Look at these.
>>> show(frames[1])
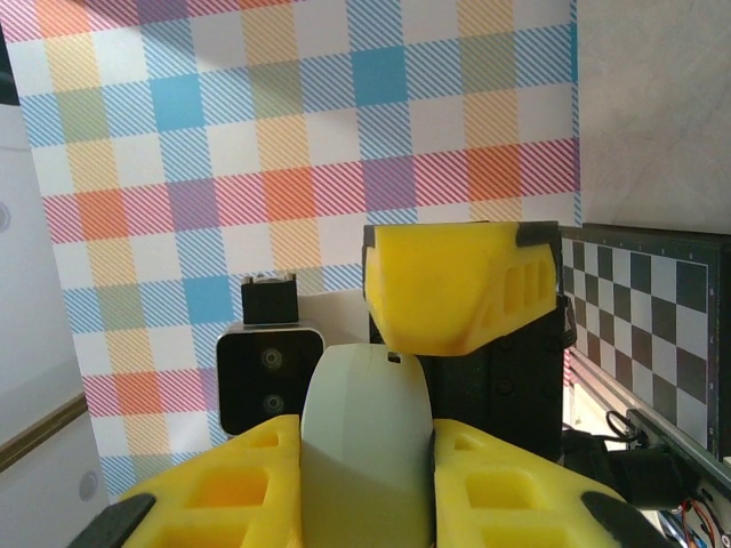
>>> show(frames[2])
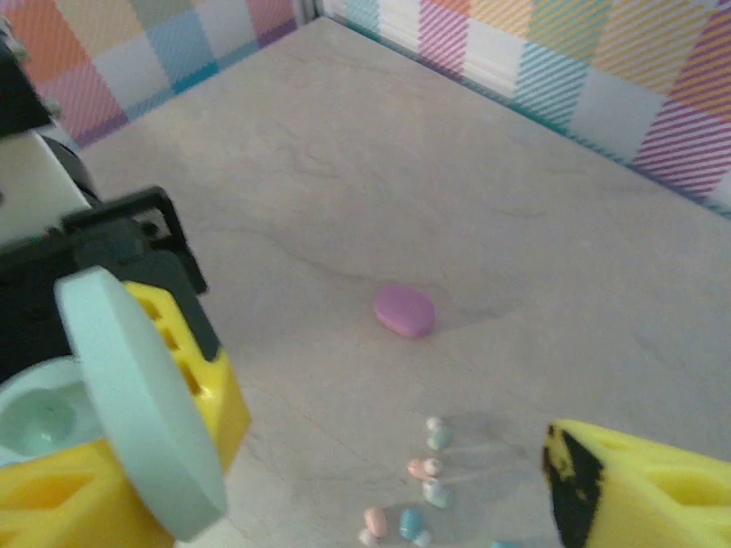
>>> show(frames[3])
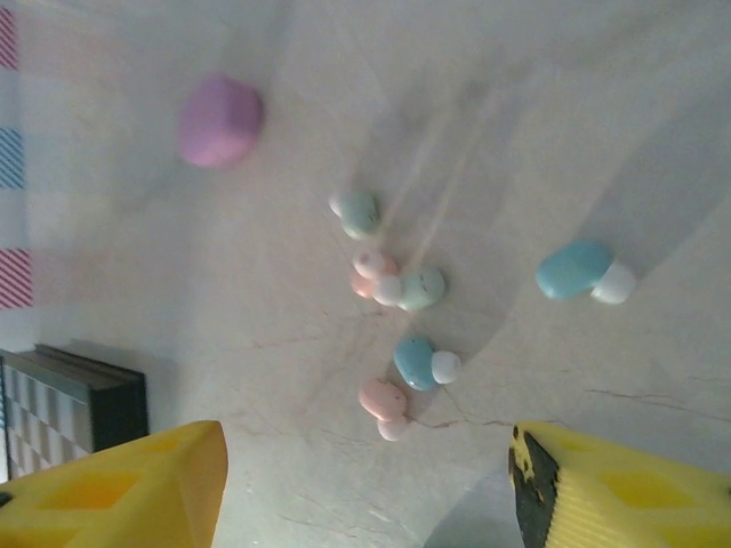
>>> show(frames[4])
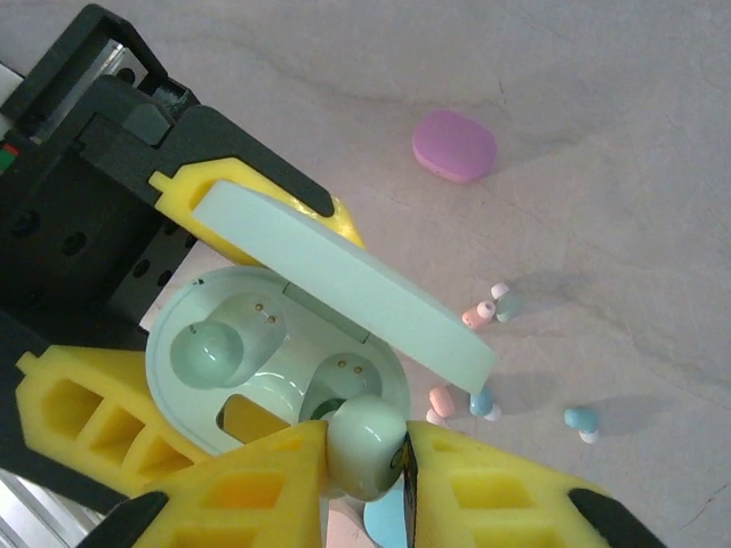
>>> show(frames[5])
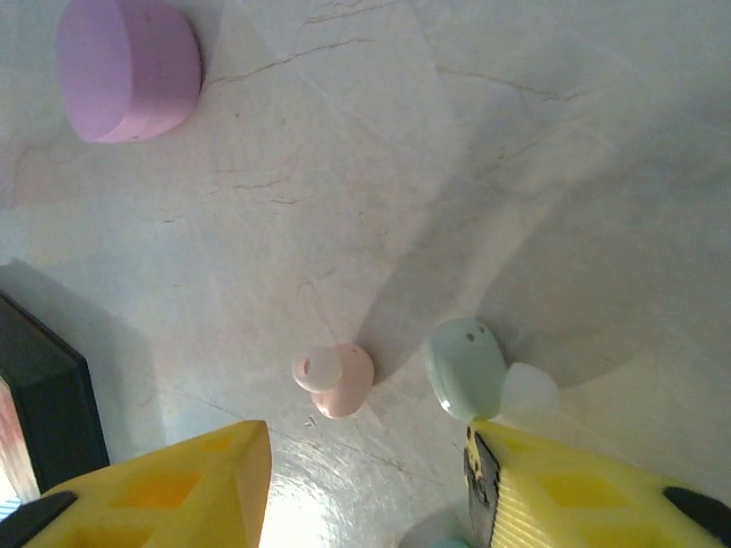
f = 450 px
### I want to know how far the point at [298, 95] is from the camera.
116 mm

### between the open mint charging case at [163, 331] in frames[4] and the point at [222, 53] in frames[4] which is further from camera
the point at [222, 53] in frames[4]

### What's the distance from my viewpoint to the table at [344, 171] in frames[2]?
560 mm

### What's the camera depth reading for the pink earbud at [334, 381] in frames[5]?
113 mm

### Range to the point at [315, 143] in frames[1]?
762 mm

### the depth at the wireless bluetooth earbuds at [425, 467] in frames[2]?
357 mm

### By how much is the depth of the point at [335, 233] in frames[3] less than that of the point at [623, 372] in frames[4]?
96 mm

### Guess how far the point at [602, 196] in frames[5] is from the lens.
76 mm

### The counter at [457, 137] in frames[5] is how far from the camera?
91 mm

